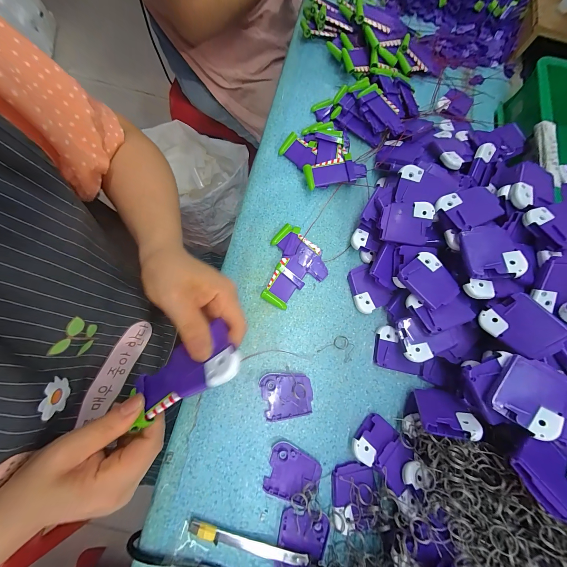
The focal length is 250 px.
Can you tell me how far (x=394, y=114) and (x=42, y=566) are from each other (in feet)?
5.513

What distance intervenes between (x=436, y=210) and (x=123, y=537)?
128.8 cm

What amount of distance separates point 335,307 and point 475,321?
0.159 metres

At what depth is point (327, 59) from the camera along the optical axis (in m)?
0.436

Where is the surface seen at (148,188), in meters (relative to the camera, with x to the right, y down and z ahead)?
(-0.147, -0.103, 0.271)

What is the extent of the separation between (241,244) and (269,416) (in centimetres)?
22.3

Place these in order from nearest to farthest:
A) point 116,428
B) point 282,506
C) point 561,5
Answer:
point 116,428
point 282,506
point 561,5

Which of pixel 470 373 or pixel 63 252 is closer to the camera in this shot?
pixel 63 252

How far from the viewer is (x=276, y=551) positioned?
25.7cm

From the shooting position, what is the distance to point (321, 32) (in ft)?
1.447

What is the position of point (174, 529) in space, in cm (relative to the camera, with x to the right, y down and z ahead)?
(-11.5, 26.0, 26.4)

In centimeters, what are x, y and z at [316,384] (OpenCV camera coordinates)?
(4.2, 12.7, 31.2)

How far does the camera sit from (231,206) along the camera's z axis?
77.1 cm

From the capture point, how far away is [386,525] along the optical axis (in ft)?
0.838

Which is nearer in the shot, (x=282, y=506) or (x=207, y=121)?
(x=282, y=506)

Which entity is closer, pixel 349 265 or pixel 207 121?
pixel 349 265

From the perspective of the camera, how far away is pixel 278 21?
1.925ft

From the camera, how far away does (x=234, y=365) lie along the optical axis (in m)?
0.191

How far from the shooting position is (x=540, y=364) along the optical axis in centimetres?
23.5

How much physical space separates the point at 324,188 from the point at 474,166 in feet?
0.665

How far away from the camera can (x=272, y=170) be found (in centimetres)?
38.2

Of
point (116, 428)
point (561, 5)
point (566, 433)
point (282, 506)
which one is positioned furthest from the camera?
point (561, 5)

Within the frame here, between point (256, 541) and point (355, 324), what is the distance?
10.21 inches
